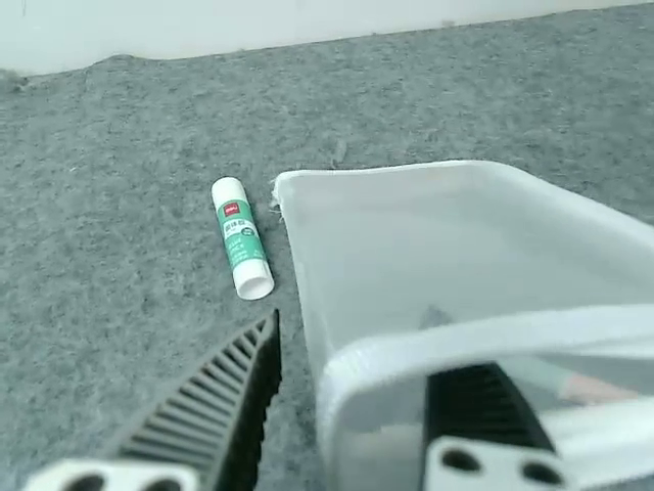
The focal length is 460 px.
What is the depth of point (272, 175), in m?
0.35
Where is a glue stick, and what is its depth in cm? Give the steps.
Position in the image: (242, 251)
Opposite edges: (224, 243), (259, 233)
Size in the image = √((259 - 224)² + (243 - 233)²) = 36 px
True size ≈ 2.2 cm
Depth = focal length · true size / size in the image = 460 · 2.2 / 36 = 28.1 cm
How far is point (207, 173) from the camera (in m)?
0.34
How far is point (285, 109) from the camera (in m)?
0.39
